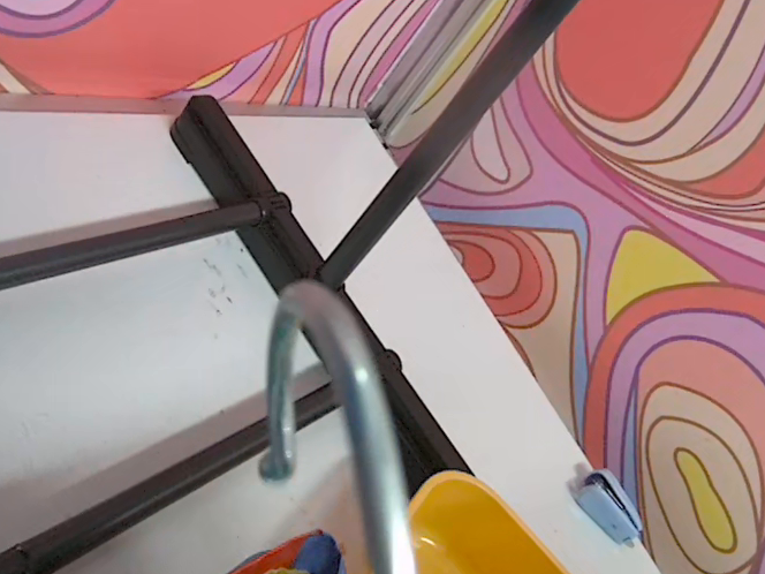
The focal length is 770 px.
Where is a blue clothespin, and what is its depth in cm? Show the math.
Position in the image: (599, 496)
Opposite edges: (584, 475), (636, 539)
Apparent size = √((636 − 584)² + (539 − 475)²) = 82 px
True size ≈ 7.0 cm
Depth = focal length × true size / apparent size = 770 × 7.0 / 82 = 65.7 cm
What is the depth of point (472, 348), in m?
0.746
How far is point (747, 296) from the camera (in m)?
0.684
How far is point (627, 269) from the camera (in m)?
0.759
